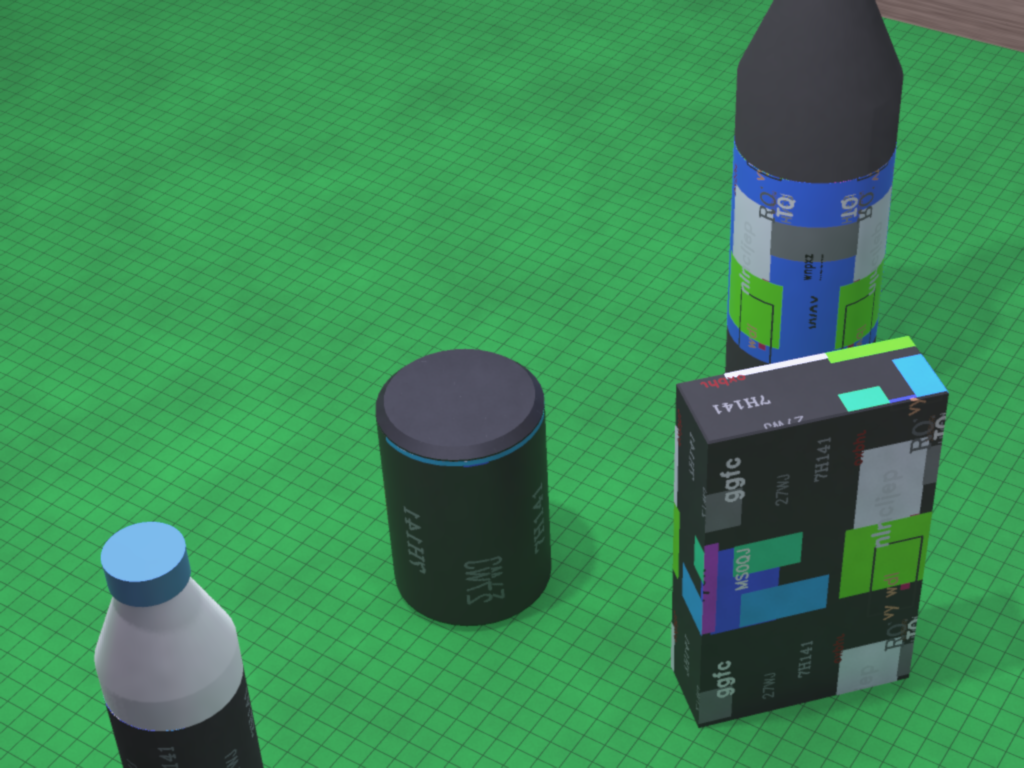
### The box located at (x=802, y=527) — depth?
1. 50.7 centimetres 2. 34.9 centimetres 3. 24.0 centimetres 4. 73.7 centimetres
4.

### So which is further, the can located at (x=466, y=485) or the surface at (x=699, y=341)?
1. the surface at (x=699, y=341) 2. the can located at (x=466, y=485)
1.

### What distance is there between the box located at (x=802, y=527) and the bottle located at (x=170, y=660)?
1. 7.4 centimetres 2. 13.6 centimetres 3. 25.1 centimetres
3.

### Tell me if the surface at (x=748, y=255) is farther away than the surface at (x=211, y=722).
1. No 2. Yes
2.

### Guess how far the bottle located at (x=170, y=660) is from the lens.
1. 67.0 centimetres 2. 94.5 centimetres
1.

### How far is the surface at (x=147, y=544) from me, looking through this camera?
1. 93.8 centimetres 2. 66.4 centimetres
2.

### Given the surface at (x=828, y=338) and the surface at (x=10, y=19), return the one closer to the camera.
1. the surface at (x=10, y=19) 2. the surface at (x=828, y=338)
2.

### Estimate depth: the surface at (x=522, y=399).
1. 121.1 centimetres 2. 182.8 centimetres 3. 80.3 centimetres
3.

